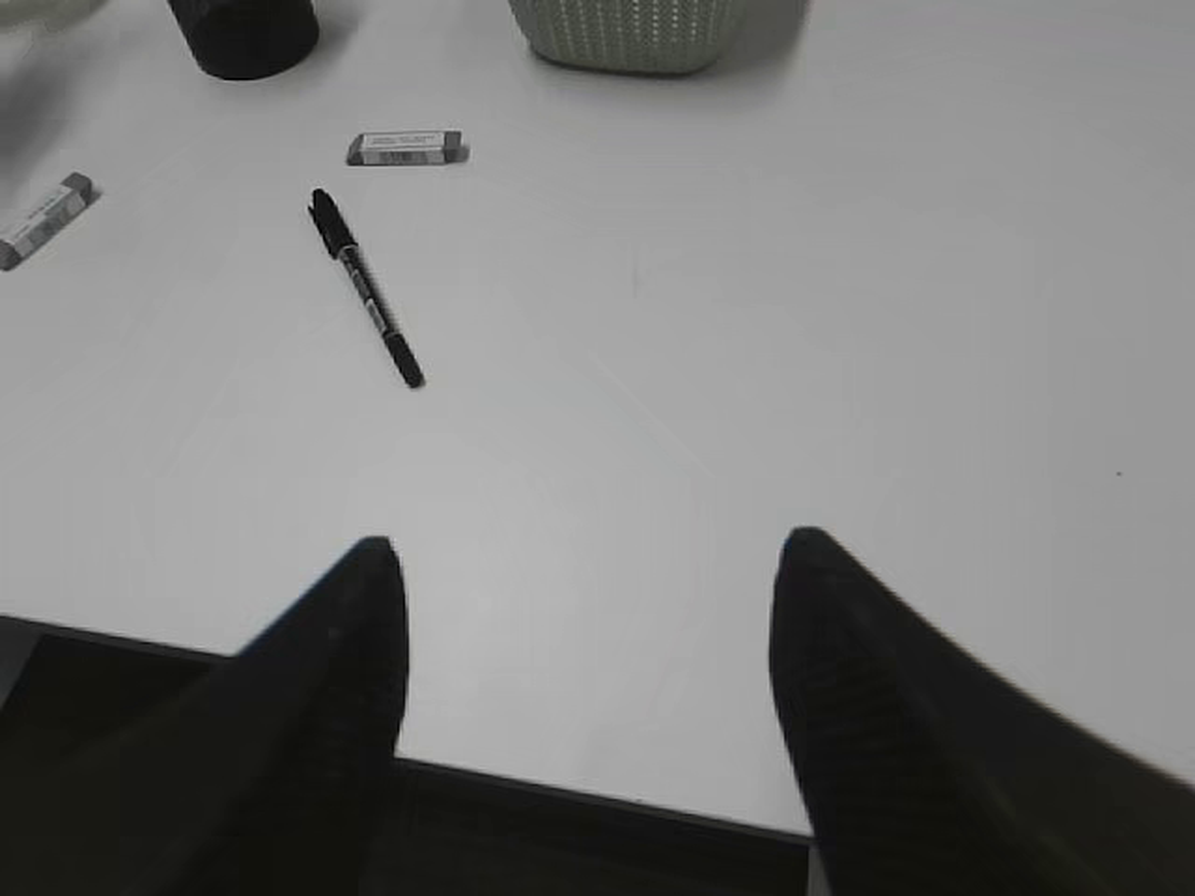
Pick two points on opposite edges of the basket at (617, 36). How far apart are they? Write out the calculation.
Physical size: about 11.5 cm
Edges: (527, 37), (732, 37)
Size in the image = 732 - 527 = 205 px
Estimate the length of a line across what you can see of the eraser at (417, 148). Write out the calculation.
Physical size: about 6.1 cm
Edges: (350, 148), (462, 148)
Size in the image = 462 - 350 = 112 px
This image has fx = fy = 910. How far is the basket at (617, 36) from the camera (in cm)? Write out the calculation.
Depth = focal length * physical size / size in the image = 910 * 11.5 / 205 = 51.0 cm
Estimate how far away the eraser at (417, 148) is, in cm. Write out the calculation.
Depth = focal length * physical size / size in the image = 910 * 6.1 / 112 = 49.6 cm
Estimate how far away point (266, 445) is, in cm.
40.2
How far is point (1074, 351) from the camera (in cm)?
40.6
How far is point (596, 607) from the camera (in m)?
0.351
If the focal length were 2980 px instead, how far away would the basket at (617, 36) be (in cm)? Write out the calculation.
Depth = focal length * physical size / size in the image = 2980 * 11.5 / 205 = 167.2 cm
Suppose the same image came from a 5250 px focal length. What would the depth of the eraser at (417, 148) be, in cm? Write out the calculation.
Depth = focal length * physical size / size in the image = 5250 * 6.1 / 112 = 285.9 cm
